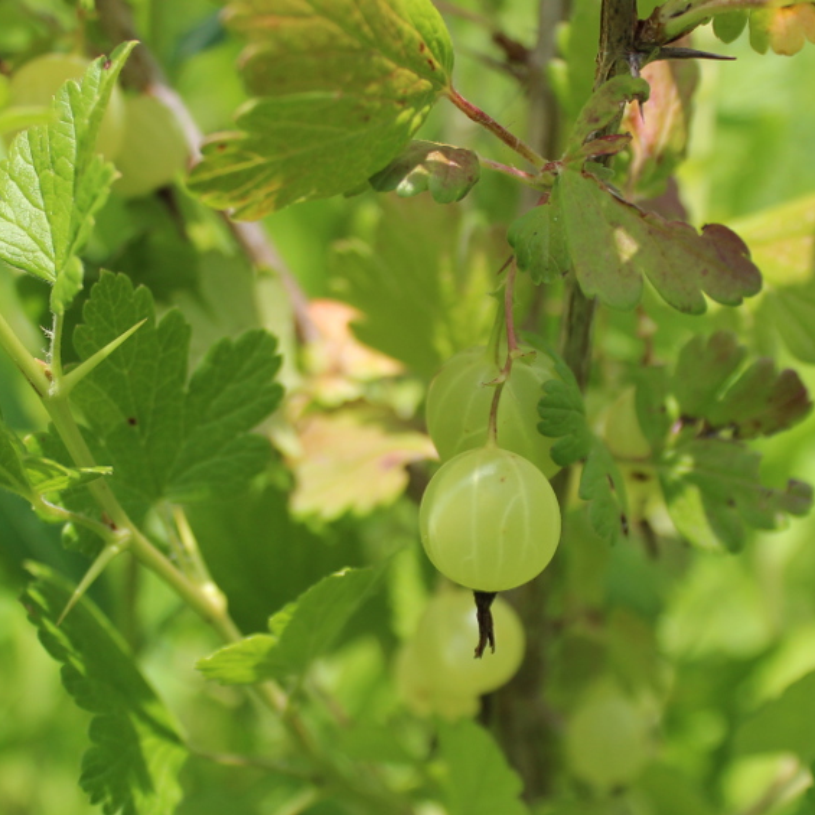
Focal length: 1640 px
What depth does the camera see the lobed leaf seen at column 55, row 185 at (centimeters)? Around 16.4 cm.
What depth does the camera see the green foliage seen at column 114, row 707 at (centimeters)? Around 18.8 cm.
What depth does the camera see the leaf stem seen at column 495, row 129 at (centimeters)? Around 16.9 cm.
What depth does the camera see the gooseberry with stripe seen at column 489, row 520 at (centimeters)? Around 16.4 cm.
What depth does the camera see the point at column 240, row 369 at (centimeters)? Around 19.5 cm.
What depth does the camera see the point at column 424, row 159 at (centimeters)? Around 16.7 cm.
